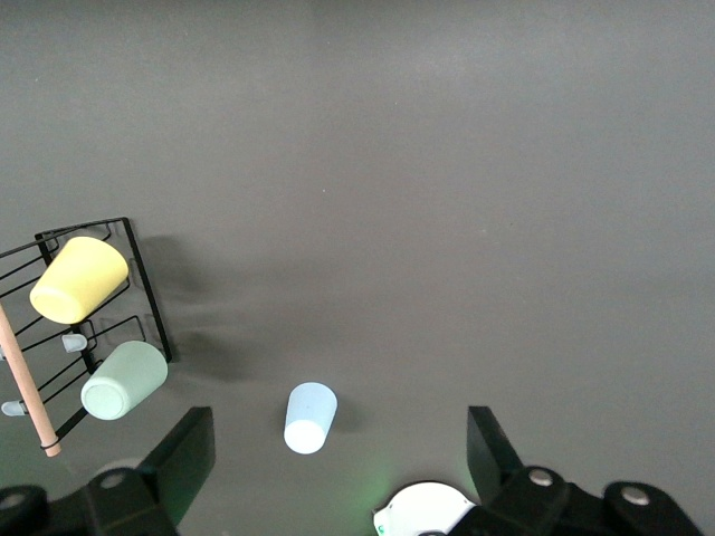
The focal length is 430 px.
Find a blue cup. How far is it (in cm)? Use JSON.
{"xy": [310, 417], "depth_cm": 59.6}
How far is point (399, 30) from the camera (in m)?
0.514
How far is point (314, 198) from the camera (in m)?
0.580
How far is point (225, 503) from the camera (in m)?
0.752
